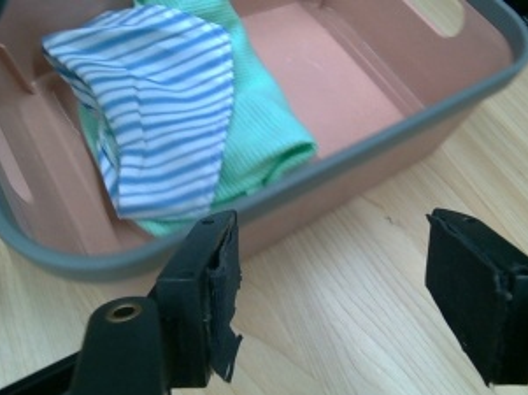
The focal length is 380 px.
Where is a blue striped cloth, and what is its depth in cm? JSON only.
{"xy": [142, 64], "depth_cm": 23.3}
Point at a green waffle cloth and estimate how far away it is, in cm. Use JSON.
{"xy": [272, 144], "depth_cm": 21.2}
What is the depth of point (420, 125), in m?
0.18
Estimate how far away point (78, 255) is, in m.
0.12
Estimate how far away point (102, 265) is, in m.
0.12
